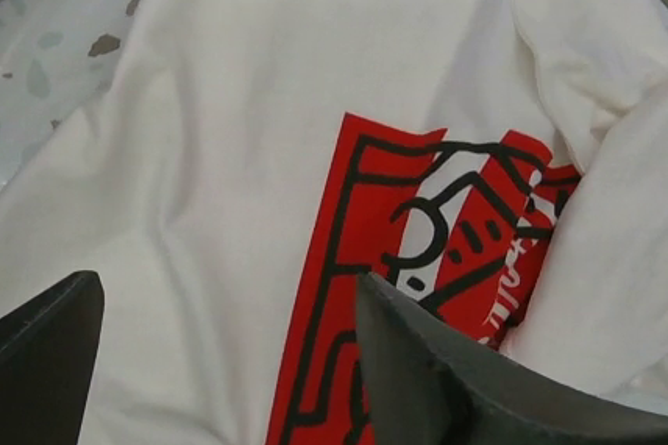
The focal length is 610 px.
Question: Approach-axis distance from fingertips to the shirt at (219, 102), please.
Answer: About 19 cm along the axis.

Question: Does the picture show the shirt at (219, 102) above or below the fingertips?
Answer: The shirt at (219, 102) appears above the fingertips in the picture.

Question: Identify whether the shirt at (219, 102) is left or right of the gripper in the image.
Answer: Left, as far as I can tell.

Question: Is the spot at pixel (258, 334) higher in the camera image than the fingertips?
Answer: No.

